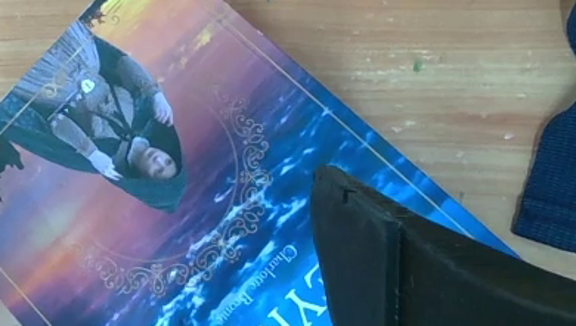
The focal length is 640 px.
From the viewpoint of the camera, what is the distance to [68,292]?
0.776 ft

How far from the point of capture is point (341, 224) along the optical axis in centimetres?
13.4

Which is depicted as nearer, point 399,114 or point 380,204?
point 380,204

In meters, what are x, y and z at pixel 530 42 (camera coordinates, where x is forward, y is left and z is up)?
(0.272, -0.093, 0.049)

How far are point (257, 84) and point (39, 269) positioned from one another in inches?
4.36

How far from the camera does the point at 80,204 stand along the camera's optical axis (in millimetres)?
240

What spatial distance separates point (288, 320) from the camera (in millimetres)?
241

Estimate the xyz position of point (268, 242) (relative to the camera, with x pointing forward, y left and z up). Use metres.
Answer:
(0.243, 0.008, -0.029)

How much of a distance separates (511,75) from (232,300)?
0.140 m

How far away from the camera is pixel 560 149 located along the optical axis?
0.265 meters

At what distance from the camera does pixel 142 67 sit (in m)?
0.246

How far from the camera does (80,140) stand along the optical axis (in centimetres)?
24.3

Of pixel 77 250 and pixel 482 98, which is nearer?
pixel 77 250

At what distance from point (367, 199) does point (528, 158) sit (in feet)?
0.538

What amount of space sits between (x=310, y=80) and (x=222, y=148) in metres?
0.042

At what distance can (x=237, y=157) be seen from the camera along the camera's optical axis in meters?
0.245

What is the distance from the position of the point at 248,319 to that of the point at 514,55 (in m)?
0.147

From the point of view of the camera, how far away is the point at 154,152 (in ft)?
0.800

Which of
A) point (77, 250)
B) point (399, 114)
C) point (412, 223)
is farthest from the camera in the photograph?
point (399, 114)

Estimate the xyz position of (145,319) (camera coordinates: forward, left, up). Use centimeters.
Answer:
(23.8, 5.3, -5.9)

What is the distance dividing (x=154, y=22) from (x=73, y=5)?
5.3 centimetres

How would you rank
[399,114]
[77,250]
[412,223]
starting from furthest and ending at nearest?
[399,114], [77,250], [412,223]
